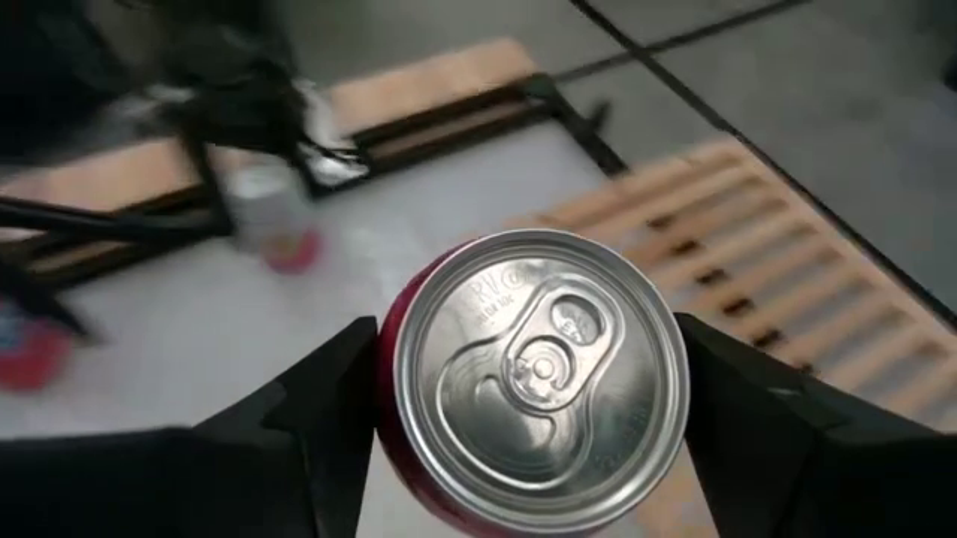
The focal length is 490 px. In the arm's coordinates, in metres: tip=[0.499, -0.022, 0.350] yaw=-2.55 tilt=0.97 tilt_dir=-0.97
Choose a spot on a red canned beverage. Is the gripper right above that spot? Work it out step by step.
Red canned beverage: at (533, 372)
Going straight down, the gripper lands at: (525, 351)
Offset right in the image: about 0.000 m
Offset up in the image: about -0.011 m
Image right, in the arm's axes = (cos(yaw), sin(yaw)) = (cos(-2.55), sin(-2.55)) = (-0.830, -0.558)
Image up, in the arm's axes = (-sin(yaw), cos(yaw)) = (0.558, -0.830)
Move = offset right * image right + offset up * image up = 0.000 * (-0.830, -0.558) + (-0.011) * (0.558, -0.830) = (-0.006, 0.009) m
Goal = tip + move = (0.499, -0.022) + (-0.006, 0.009) = (0.493, -0.013) m
Length of the move = sqrt((-0.006)^2 + 0.009^2) = 0.011 m
Lined up (within 0.02 m)? 0.011 < 0.02, so yes
